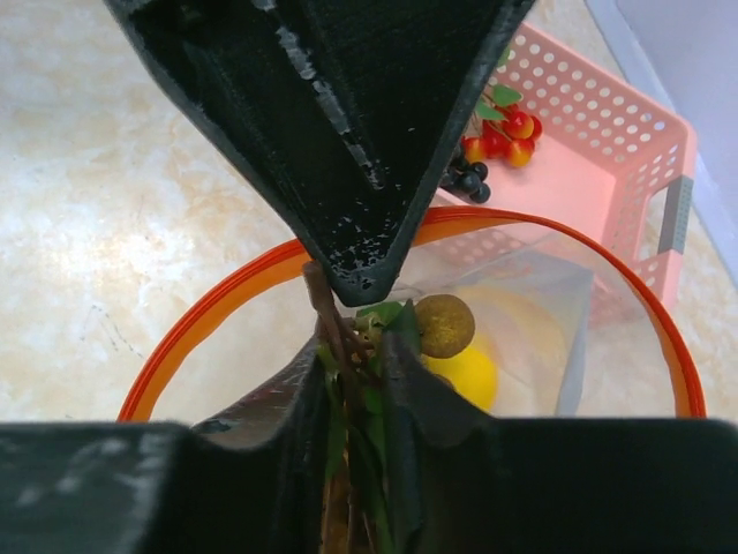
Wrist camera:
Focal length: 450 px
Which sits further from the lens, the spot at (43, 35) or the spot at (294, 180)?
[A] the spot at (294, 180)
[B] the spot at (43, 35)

[B] the spot at (43, 35)

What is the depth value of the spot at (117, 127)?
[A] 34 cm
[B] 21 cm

[A] 34 cm

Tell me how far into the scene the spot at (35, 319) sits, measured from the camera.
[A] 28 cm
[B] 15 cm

[A] 28 cm

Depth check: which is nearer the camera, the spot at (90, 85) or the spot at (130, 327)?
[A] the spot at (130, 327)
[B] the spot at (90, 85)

[A] the spot at (130, 327)

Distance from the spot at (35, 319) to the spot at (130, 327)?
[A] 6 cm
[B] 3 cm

[A] 6 cm

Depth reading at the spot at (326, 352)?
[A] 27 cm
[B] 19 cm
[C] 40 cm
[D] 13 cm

[D] 13 cm

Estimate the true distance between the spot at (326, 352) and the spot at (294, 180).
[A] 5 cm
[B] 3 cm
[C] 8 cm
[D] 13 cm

[A] 5 cm

